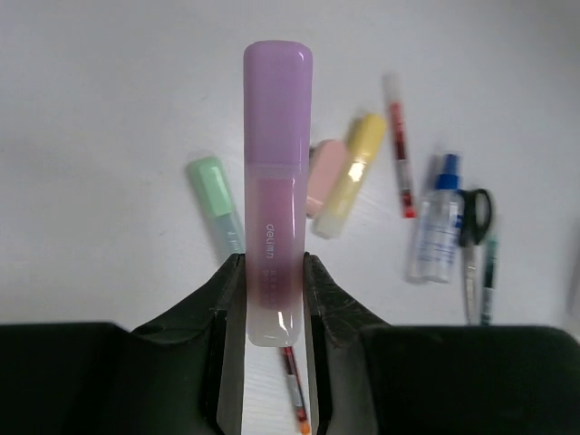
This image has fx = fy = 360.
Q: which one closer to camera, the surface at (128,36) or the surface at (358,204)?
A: surface at (128,36)
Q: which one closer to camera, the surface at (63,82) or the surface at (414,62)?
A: surface at (63,82)
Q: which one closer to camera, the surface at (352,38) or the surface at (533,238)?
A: surface at (352,38)
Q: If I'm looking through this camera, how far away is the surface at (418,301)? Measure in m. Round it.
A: 0.36
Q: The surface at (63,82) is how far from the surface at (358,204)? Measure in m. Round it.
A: 0.25
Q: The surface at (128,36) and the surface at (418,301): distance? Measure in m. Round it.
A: 0.34
